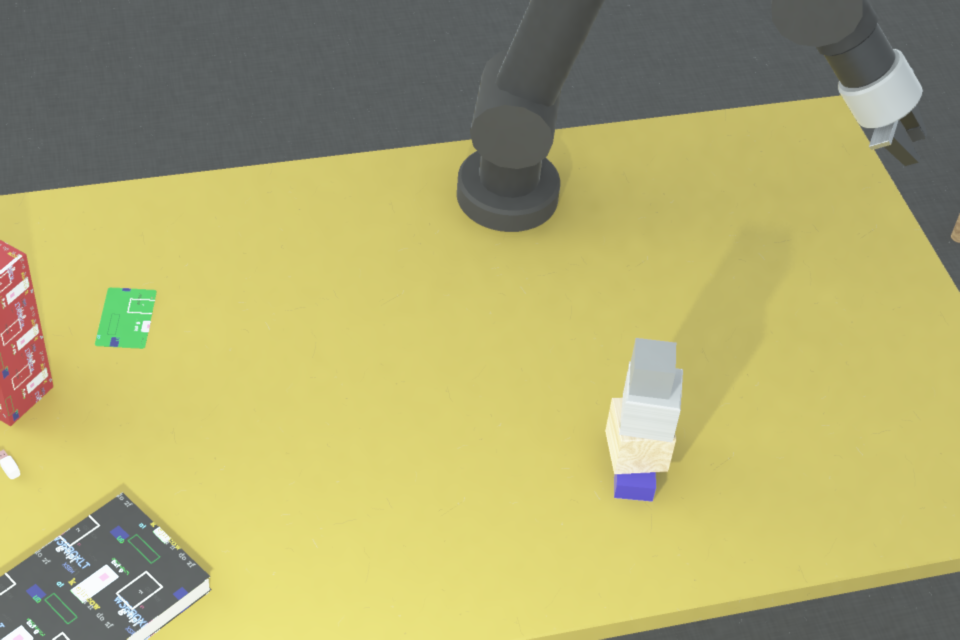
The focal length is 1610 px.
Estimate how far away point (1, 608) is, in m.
1.48
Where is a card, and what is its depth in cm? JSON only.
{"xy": [126, 318], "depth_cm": 175.4}
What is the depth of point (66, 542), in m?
1.53
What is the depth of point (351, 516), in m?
1.60
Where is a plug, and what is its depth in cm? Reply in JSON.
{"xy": [9, 465], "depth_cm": 160.0}
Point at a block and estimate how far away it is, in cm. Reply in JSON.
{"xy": [652, 368], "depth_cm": 153.2}
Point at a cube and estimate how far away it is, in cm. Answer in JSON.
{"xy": [651, 413], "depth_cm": 156.1}
